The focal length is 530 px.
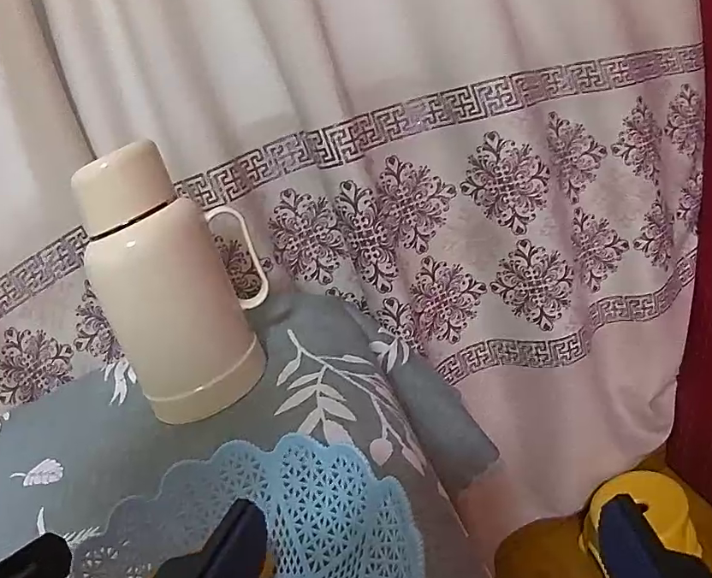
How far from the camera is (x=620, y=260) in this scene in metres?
0.787

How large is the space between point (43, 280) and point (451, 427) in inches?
23.60

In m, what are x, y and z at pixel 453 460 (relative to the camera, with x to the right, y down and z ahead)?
(0.126, 0.223, 0.653)

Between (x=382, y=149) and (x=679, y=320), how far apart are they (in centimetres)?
61.7

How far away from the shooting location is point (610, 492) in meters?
0.874

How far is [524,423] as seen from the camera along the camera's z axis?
86.9 cm

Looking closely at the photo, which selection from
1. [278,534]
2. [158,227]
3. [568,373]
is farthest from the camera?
[568,373]

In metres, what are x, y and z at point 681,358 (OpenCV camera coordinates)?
(0.652, 0.125, 0.909)

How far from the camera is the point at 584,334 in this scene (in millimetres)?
788

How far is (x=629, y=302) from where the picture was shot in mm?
809

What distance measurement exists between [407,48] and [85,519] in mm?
659

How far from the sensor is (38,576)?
0.467ft

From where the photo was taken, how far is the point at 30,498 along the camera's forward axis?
40.9 centimetres

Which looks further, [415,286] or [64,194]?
[415,286]

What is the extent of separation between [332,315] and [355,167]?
181mm

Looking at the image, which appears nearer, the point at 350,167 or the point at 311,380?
the point at 311,380

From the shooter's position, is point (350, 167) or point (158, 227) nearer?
point (158, 227)

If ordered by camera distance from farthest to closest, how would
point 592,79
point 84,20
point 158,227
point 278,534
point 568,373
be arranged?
point 568,373 → point 592,79 → point 84,20 → point 158,227 → point 278,534

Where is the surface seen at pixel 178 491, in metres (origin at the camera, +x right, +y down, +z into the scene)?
(-0.110, 0.116, 0.286)

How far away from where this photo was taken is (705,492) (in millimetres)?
860

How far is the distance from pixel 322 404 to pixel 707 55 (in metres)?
0.886

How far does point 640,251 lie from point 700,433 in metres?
0.427

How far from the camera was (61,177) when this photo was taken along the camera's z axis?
0.602 metres
